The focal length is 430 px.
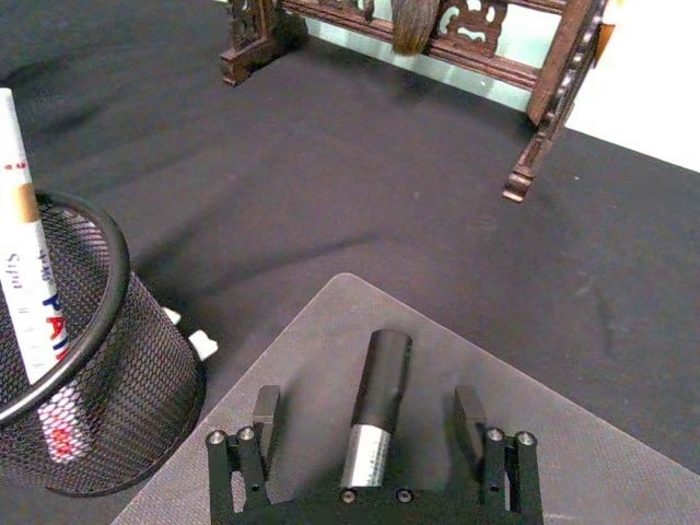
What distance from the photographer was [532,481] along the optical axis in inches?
4.79

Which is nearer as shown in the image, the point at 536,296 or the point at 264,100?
the point at 536,296

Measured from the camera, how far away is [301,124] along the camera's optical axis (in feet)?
1.094

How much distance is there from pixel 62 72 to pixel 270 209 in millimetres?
261

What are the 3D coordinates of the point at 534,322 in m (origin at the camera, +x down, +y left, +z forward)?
(0.032, -0.100, 0.229)

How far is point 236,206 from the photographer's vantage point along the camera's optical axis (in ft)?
0.929

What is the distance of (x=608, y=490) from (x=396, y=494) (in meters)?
0.132

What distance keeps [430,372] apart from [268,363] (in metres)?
0.080

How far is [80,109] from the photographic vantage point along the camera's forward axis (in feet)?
1.136

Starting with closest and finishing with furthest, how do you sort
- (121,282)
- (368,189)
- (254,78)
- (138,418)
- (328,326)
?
(121,282), (138,418), (328,326), (368,189), (254,78)

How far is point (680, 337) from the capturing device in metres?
0.222

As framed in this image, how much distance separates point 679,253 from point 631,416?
115mm

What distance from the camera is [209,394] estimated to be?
20.7cm

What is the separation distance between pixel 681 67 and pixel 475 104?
0.132 metres

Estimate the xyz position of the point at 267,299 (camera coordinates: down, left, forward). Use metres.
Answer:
(0.020, 0.044, 0.240)

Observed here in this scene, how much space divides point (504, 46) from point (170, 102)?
0.265m

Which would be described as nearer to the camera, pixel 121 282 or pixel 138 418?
pixel 121 282

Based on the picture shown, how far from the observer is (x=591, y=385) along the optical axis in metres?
0.208

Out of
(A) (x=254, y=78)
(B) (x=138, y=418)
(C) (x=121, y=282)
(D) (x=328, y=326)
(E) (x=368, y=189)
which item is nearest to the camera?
(C) (x=121, y=282)

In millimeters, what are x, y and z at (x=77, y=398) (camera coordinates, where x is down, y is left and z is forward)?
(44, 87, 138)

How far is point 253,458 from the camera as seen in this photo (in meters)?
0.130

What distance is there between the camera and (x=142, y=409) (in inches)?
6.48
